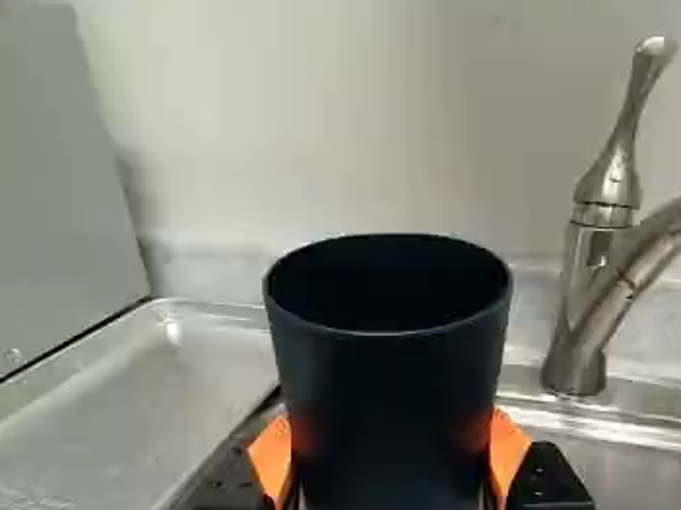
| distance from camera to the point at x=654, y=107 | 40 centimeters |
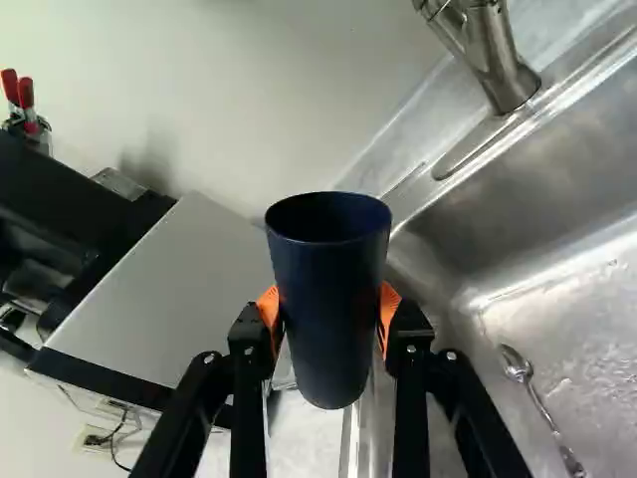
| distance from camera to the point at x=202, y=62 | 40 centimeters |
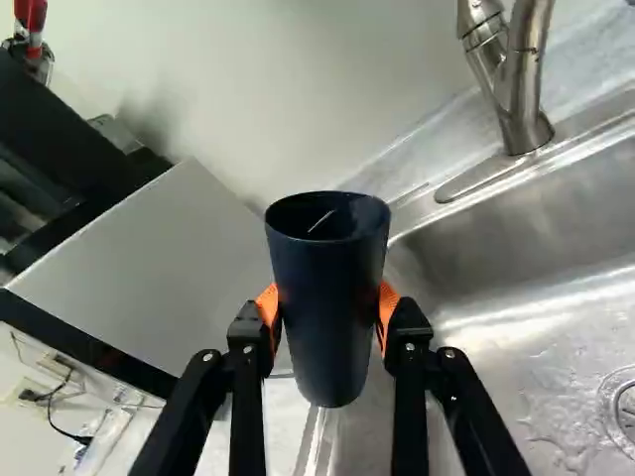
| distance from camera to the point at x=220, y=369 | 12 centimeters |
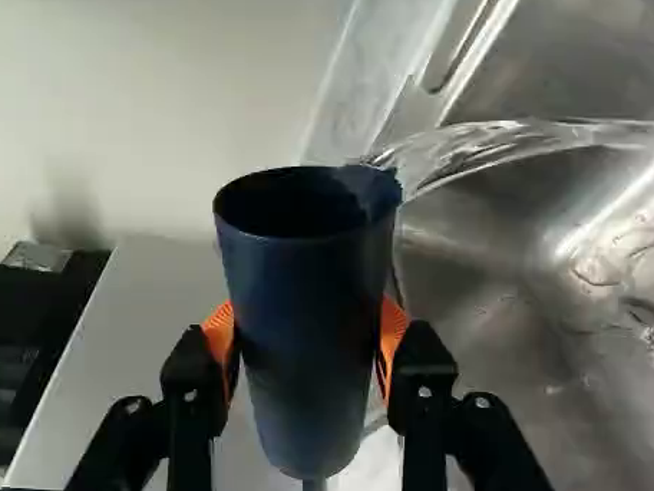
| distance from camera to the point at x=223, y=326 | 16 centimeters |
